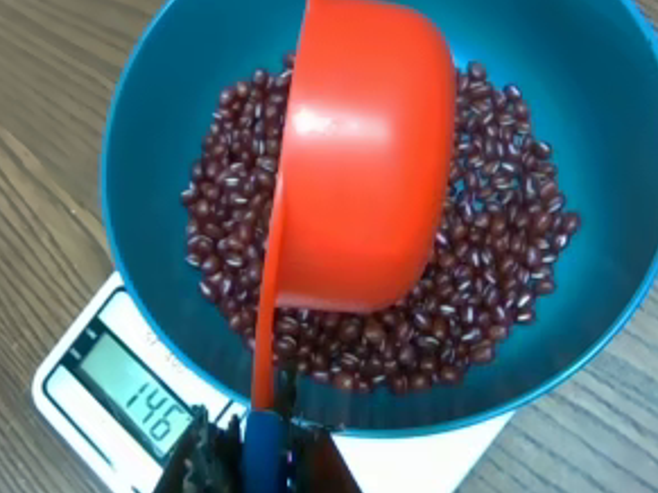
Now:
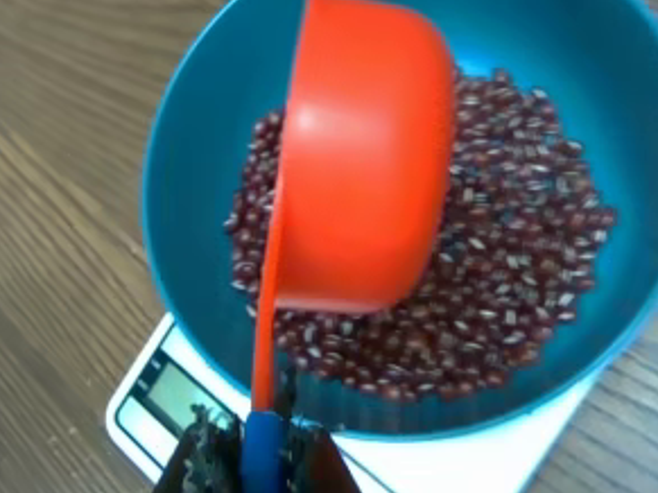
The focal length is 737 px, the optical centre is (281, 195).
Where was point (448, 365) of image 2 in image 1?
[405, 358]
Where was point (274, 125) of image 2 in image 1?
[241, 96]
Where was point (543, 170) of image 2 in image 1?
[511, 169]
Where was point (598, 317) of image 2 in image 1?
[556, 322]
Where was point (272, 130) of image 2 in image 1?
[239, 101]
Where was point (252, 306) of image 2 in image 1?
[206, 285]
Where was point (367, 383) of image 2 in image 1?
[320, 370]
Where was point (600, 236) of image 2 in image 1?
[561, 240]
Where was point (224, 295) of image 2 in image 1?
[178, 269]
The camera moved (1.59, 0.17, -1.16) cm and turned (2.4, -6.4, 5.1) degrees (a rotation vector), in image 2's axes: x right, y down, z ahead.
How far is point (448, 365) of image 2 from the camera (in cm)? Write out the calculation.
In image 1: (405, 358)
Lens distortion: small
With the camera's turn undone = (405, 358) rotated by (-2.4, 6.4, -5.1) degrees = (509, 380)
Shift in x = 509 - 448 = 61 px
Pixels from centre = 509 - 281 = 228 px
Depth = (focal length * move right - pixels from centre * move ahead) / shift = (737 * 1.59 - 228 * (-1.16)) / 61 = (1171.83 - (-264.48)) / 61 = 1436.31 / 61 = 23.5 cm
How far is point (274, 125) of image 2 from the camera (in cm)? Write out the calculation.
In image 1: (241, 96)
Lens distortion: small
With the camera's turn undone = (241, 96) rotated by (-2.4, 6.4, -5.1) degrees = (316, 128)
Shift in x = 316 - 274 = 42 px
Pixels from centre = 316 - 281 = 35 px
Depth = (focal length * move right - pixels from centre * move ahead) / shift = (737 * 1.59 - 35 * (-1.16)) / 42 = (1171.83 - (-40.6)) / 42 = 1212.43 / 42 = 28.9 cm
